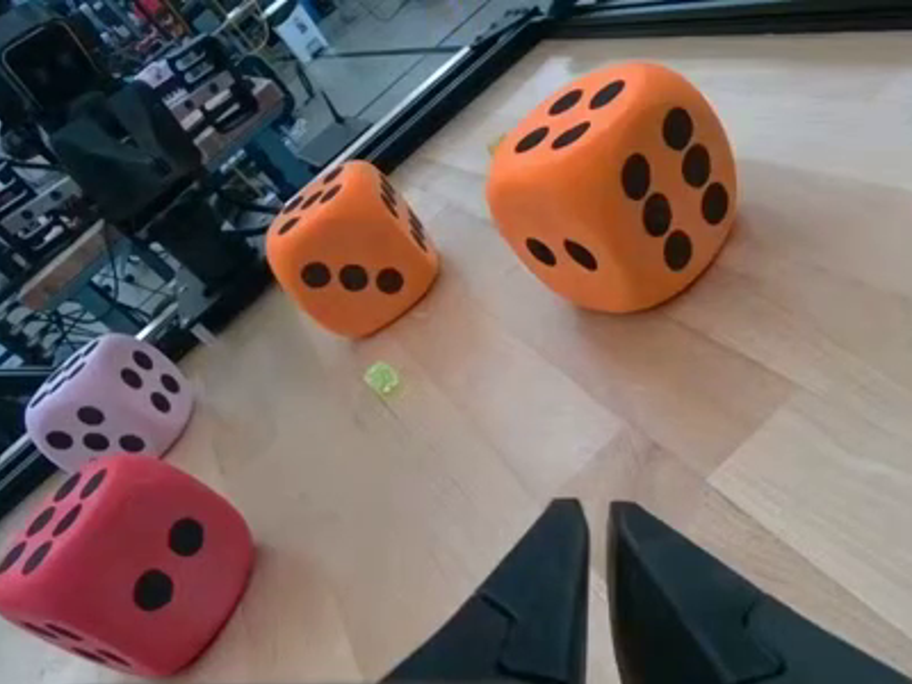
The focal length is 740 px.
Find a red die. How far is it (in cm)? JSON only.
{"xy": [128, 559], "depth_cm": 31.9}
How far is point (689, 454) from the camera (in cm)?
26.1
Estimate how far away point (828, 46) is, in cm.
39.3
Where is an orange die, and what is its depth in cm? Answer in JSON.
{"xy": [614, 174], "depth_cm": 28.2}
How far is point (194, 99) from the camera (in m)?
0.49
